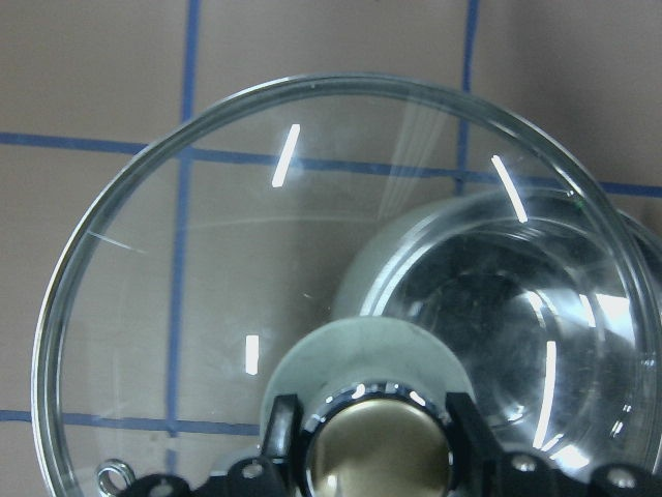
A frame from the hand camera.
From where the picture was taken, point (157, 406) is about 416 millimeters away.
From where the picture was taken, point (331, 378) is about 147 millimeters away.
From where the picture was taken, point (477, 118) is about 197 millimeters away.
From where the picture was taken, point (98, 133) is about 408 millimeters away.
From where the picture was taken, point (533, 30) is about 428 millimeters away.
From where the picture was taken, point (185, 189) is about 414 millimeters away.
